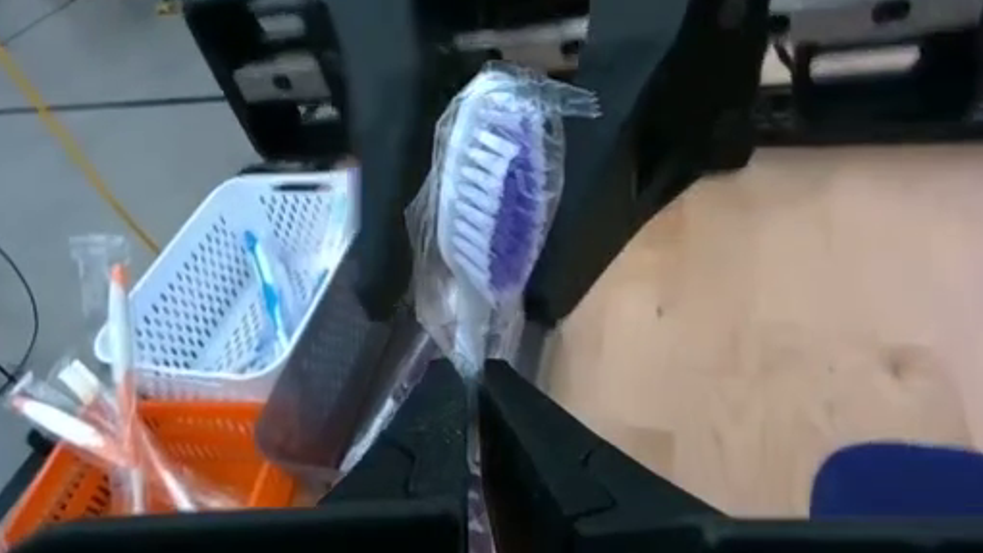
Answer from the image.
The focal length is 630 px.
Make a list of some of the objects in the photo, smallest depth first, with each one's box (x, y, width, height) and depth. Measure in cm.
- orange and white toothbrush: [108, 264, 38, 250]; 35.2 cm
- orange plastic basket: [2, 401, 293, 146]; 39.3 cm
- gray plastic basket: [256, 254, 164, 232]; 41.2 cm
- blue toothbrush: [243, 231, 48, 120]; 44.9 cm
- white plastic basket: [131, 171, 226, 228]; 48.3 cm

